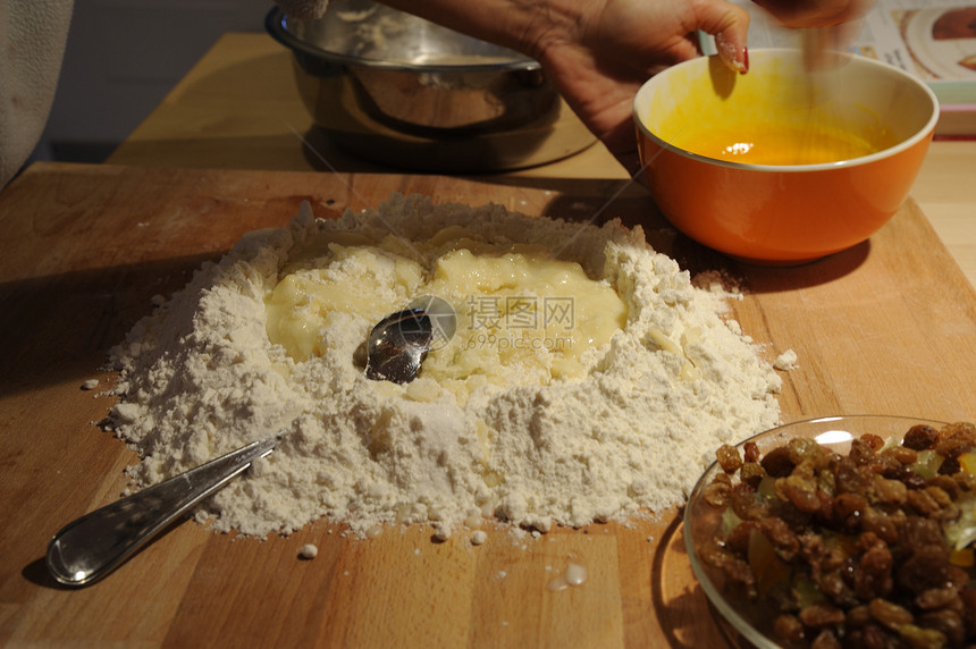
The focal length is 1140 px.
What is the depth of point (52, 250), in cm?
64.8
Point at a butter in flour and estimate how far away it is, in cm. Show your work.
Location: (437, 422)
Edge pixels: (119, 381), (777, 386)
Span in the image = sqrt((777 - 119)**2 + (386 - 381)**2) = 658 px
Actual span ~ 29.5 cm
Depth = focal length * actual span / span in the image = 1140 * 29.5 / 658 = 51.1 cm
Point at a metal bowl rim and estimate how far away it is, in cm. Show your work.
Location: (378, 64)
Edge pixels: (269, 34), (539, 68)
Span in the image = sqrt((539 - 269)**2 + (68 - 34)**2) = 272 px
Actual span ~ 17.5 cm
Depth = focal length * actual span / span in the image = 1140 * 17.5 / 272 = 73.3 cm
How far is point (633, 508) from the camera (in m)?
0.486
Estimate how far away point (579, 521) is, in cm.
48.0
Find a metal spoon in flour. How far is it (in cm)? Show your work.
Location: (139, 517)
Edge pixels: (50, 572), (275, 438)
Span in the image = sqrt((275 - 50)**2 + (572 - 438)**2) = 262 px
Actual span ~ 10.8 cm
Depth = focal length * actual span / span in the image = 1140 * 10.8 / 262 = 47.0 cm
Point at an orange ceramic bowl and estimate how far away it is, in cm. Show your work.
Location: (782, 127)
Edge pixels: (641, 157), (927, 145)
Span in the image = sqrt((927 - 641)**2 + (157 - 145)**2) = 286 px
Actual span ~ 15.4 cm
Depth = focal length * actual span / span in the image = 1140 * 15.4 / 286 = 61.4 cm
